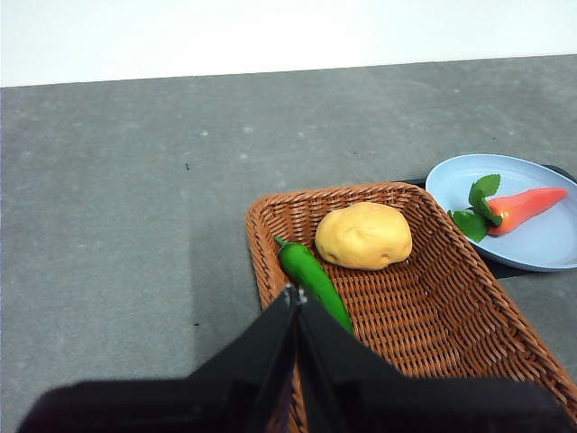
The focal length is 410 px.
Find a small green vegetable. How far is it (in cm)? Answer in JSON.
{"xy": [299, 263], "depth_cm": 37.3}
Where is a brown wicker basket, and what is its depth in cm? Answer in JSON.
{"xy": [434, 313], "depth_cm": 37.4}
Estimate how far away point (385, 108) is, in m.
0.68
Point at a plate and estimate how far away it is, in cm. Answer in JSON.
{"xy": [542, 245], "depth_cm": 45.6}
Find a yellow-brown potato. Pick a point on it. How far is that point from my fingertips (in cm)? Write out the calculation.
Where the fingertips would meet: at (298, 315), depth ≈ 12.3 cm
Yellow-brown potato: at (365, 234), depth ≈ 36.5 cm
Forward = object depth − fingertip depth = 36.5 − 12.3 = 24.2 cm
Right of the fingertips ≈ 6.2 cm
Down from the fingertips ≈ -1.4 cm
Distance = √(forward² + right² + down²) = √(24.2² + 6.2² + (-1.4)²) = 25.0 cm
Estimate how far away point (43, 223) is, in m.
0.46
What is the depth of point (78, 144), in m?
0.57
